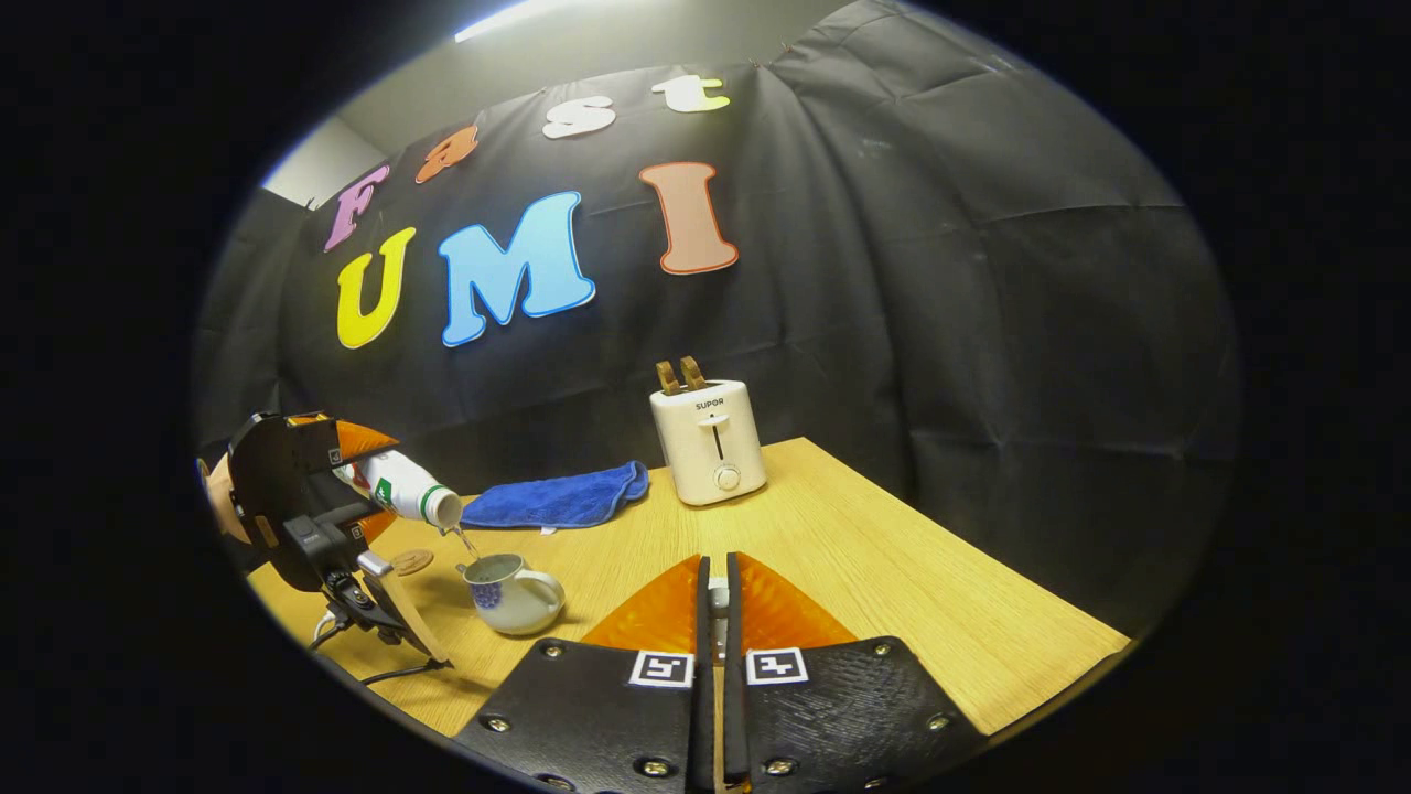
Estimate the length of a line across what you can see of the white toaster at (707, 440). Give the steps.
Real size ≈ 12.4 cm
Edges: (663, 452), (755, 429)
Size in the image = √((755 - 663)² + (452 - 429)²) = 95 px
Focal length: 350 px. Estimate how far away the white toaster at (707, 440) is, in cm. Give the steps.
Distance from the camera = focal length · real size / size in the image = 350 · 12.4 / 95 = 45.7 cm
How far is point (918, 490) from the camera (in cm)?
51.9
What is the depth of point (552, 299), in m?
0.62
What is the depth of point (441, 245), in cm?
56.3
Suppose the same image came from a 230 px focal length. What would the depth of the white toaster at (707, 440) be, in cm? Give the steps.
Distance from the camera = focal length · real size / size in the image = 230 · 12.4 / 95 = 30.0 cm
